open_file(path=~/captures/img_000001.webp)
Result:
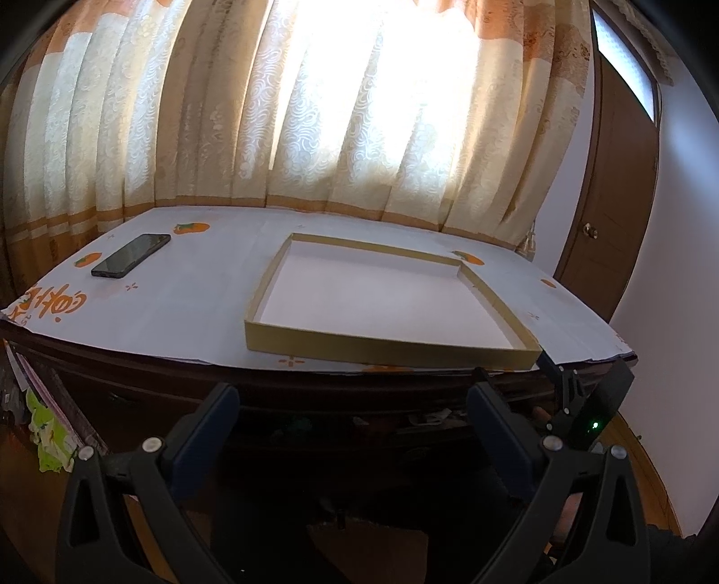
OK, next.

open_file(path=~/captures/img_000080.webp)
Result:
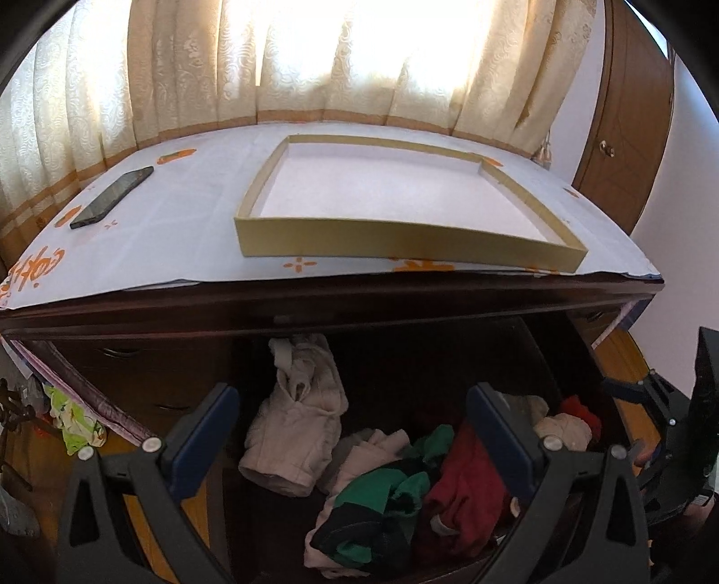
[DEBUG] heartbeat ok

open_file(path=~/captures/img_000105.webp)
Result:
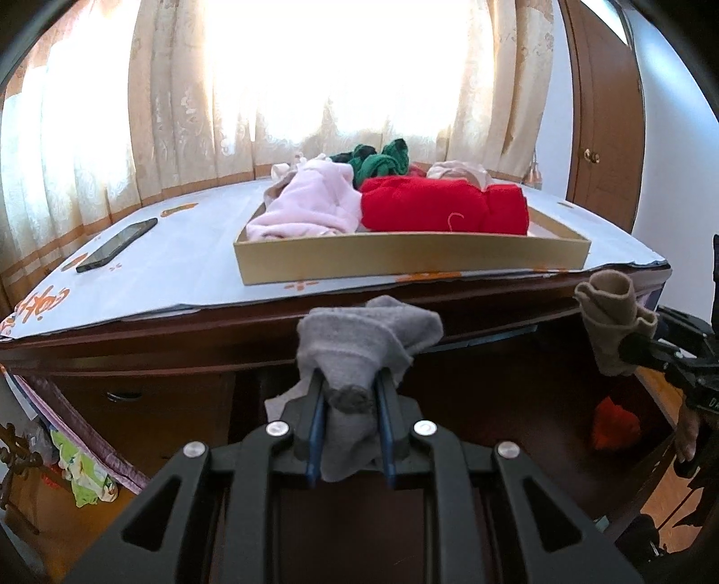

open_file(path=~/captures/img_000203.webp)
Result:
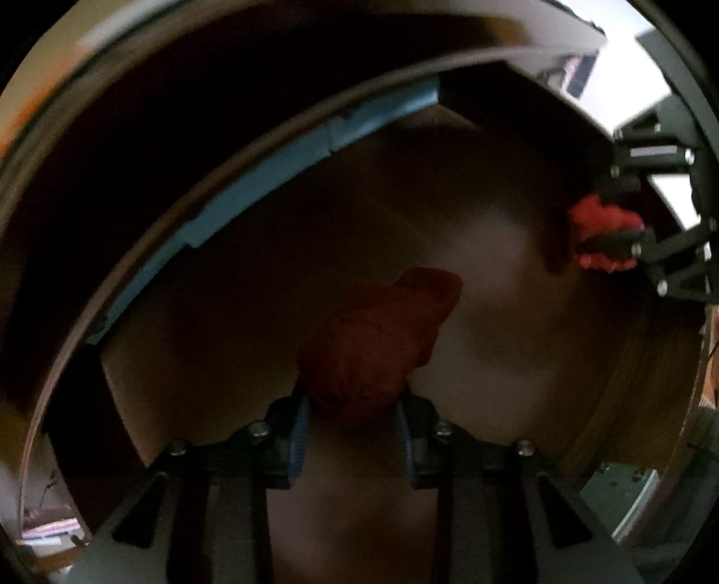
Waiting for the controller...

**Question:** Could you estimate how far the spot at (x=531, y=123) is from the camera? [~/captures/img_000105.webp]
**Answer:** The camera is 556 mm from the spot at (x=531, y=123).

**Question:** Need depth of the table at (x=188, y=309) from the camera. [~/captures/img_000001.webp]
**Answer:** 244 mm or so.

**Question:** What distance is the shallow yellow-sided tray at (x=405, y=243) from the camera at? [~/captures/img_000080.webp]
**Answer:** It's about 170 mm away.

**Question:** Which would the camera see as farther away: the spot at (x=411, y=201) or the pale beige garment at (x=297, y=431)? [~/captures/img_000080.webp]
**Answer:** Farther: the spot at (x=411, y=201)

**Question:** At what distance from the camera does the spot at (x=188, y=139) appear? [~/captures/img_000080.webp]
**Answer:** It's roughly 438 mm from the lens.

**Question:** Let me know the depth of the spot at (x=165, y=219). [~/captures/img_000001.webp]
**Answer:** The depth is 480 mm.

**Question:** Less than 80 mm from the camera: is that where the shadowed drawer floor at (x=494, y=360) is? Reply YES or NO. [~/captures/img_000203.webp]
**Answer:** NO

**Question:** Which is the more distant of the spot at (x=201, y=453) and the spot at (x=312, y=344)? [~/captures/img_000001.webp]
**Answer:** The spot at (x=312, y=344) lies farther out.

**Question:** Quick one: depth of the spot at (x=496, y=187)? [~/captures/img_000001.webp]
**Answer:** I'd say 654 mm.

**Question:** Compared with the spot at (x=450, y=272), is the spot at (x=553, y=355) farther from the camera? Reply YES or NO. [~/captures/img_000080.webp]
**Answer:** YES

